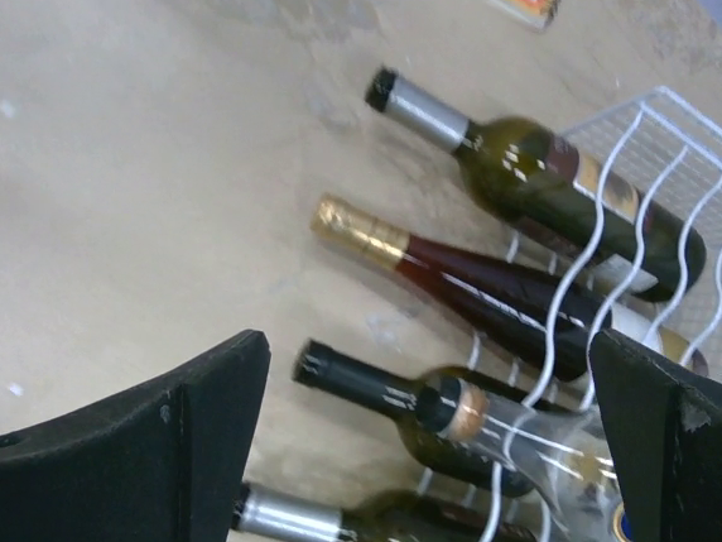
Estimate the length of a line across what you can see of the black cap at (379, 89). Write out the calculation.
True size ≈ 2.7 cm
Edges: (373, 108), (387, 69)
Size in the image = √((387 − 373)² + (108 − 69)²) = 41 px
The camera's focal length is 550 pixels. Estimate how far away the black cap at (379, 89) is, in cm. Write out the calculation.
Depth = focal length × true size ÷ size in the image = 550 × 2.7 ÷ 41 = 36.2 cm
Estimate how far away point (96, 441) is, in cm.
7.4
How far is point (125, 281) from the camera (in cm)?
34.3
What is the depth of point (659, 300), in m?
0.441
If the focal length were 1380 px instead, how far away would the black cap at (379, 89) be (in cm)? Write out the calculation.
Depth = focal length × true size ÷ size in the image = 1380 × 2.7 ÷ 41 = 90.9 cm
